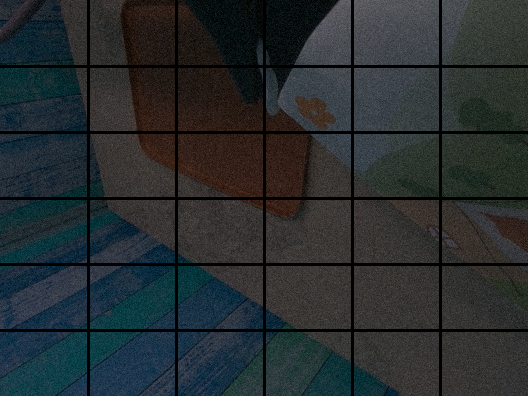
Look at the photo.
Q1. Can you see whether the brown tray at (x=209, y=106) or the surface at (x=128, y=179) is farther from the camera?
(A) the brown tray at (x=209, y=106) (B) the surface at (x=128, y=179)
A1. (B)

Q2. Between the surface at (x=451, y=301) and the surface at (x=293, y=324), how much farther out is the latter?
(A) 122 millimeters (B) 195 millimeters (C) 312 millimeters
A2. (B)

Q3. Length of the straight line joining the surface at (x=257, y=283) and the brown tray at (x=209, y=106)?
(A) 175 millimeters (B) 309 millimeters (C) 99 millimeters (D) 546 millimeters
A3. (B)

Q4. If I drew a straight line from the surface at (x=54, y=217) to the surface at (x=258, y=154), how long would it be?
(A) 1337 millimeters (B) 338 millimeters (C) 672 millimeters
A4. (C)

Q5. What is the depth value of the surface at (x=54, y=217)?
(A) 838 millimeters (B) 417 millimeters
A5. (A)

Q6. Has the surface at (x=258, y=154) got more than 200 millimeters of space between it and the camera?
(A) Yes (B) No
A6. (A)

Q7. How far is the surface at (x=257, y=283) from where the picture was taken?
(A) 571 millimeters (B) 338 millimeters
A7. (A)

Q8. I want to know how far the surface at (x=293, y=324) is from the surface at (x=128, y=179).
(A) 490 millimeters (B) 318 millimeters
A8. (A)

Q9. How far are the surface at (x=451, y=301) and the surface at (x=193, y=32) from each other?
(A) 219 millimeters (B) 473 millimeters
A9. (B)

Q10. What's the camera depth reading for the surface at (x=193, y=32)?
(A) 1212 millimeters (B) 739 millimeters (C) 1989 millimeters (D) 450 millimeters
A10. (D)

